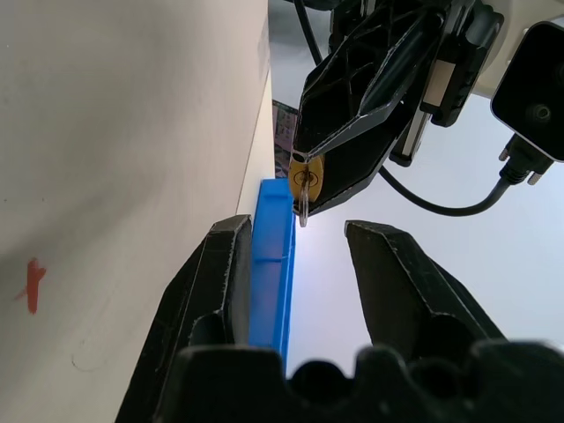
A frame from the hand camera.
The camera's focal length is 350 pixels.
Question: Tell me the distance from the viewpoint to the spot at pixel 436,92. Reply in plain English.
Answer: From the viewpoint of this photo, the spot at pixel 436,92 is 12.6 centimeters away.

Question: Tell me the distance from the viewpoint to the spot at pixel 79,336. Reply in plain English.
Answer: From the viewpoint of this photo, the spot at pixel 79,336 is 12.2 centimeters away.

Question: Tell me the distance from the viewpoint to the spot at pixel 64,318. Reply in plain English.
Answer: From the viewpoint of this photo, the spot at pixel 64,318 is 11.4 centimeters away.

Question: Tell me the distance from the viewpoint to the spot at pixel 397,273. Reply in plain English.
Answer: From the viewpoint of this photo, the spot at pixel 397,273 is 7.1 centimeters away.

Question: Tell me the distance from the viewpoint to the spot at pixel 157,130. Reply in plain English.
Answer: From the viewpoint of this photo, the spot at pixel 157,130 is 17.5 centimeters away.

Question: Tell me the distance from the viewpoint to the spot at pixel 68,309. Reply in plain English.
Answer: From the viewpoint of this photo, the spot at pixel 68,309 is 11.6 centimeters away.

